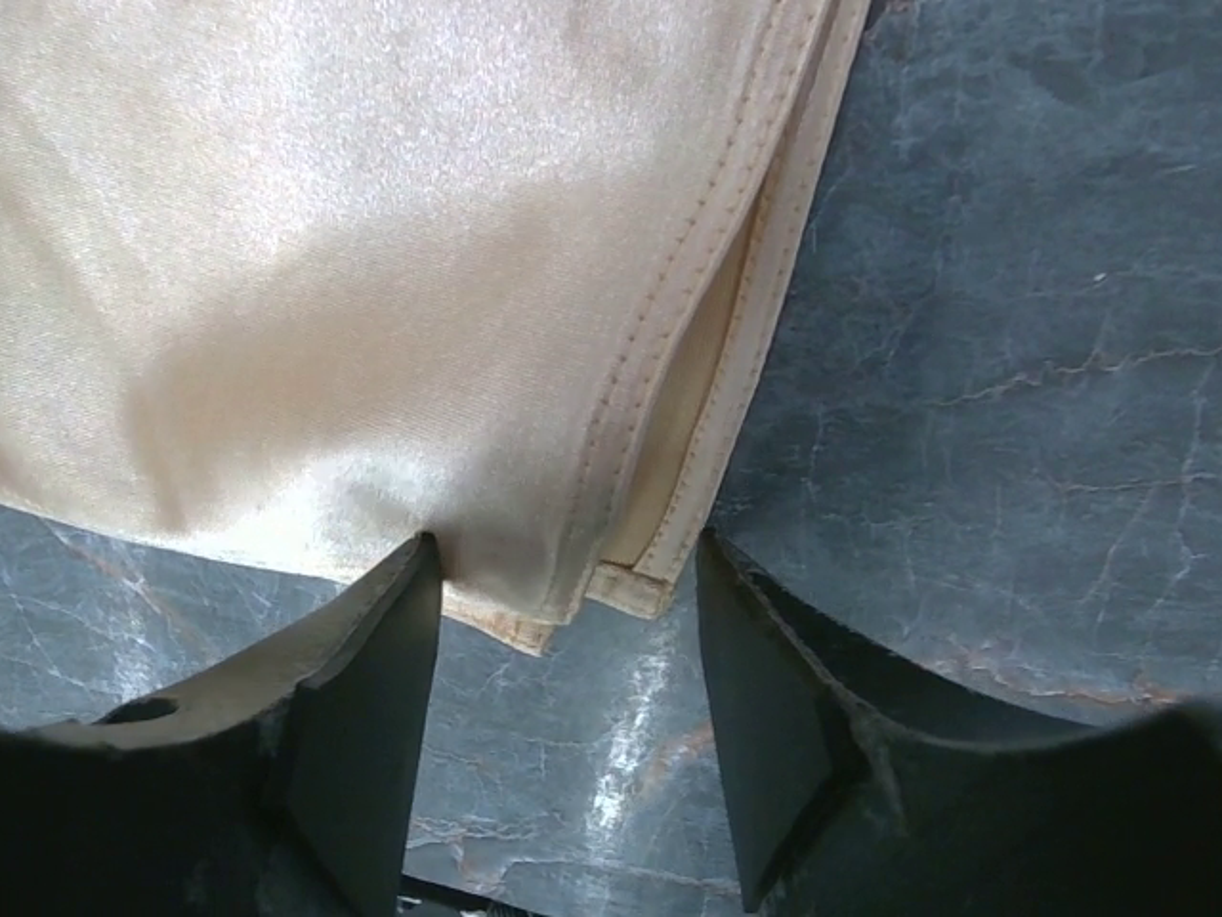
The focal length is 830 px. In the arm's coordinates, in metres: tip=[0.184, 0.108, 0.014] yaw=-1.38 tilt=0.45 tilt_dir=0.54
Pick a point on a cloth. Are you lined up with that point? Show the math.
Cloth: pixel (273, 281)
Going straight down, the gripper lands at: (567, 554)
Gap right in the image ≈ -0.051 m
Gap up in the image ≈ 0.047 m
Image right, in the arm's axes = (cos(yaw), sin(yaw)) = (cos(-1.38), sin(-1.38)) = (0.190, -0.982)
Image up, in the arm's axes = (-sin(yaw), cos(yaw)) = (0.982, 0.190)
Move = gap right × image right + gap up × image up = -0.051 × (0.190, -0.982) + 0.047 × (0.982, 0.190) = (0.036, 0.059) m
Goal = tip + move = (0.184, 0.108) + (0.036, 0.059) = (0.220, 0.167) m
Length of the move = √(0.036² + 0.059²) = 0.069 m
Lined up (within 0.02 m)? 0.069 ≥ 0.02, so no
